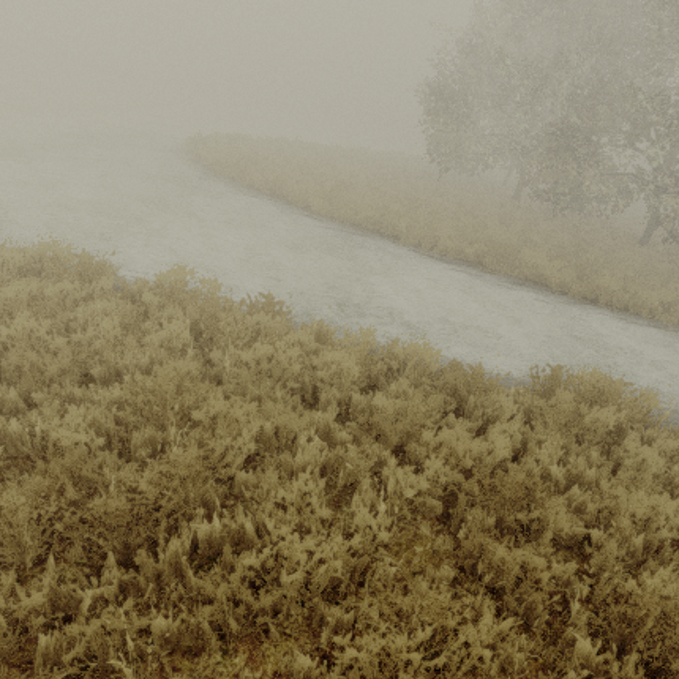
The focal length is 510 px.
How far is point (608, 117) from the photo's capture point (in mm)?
17995

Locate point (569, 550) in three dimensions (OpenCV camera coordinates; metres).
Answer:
(2.20, 2.02, 4.43)

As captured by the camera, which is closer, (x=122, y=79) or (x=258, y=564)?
(x=258, y=564)

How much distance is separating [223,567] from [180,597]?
0.33 m

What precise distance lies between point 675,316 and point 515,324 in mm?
5453

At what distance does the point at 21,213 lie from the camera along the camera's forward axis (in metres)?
12.0

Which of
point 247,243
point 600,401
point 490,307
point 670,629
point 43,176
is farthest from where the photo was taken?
point 43,176

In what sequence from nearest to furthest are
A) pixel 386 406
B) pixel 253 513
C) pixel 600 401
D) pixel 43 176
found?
pixel 253 513 → pixel 386 406 → pixel 600 401 → pixel 43 176

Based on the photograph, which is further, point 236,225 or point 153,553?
point 236,225

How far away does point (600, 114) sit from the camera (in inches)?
678

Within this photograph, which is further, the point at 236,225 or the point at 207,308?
the point at 236,225

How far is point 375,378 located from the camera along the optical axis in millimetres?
6839

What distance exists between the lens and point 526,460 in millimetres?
5289

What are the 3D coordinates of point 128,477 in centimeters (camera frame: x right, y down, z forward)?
(-166, 113, 419)

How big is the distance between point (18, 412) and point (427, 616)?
427cm

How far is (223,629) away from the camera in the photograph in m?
3.23

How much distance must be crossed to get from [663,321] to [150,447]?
12.6m

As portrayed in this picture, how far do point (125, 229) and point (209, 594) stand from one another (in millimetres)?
10593

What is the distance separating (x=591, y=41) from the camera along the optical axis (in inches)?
657

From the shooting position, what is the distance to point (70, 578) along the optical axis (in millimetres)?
3666

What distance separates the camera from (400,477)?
4332mm

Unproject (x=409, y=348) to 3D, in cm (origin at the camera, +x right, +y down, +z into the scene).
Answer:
(96, 14, 668)

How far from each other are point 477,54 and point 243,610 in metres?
23.9
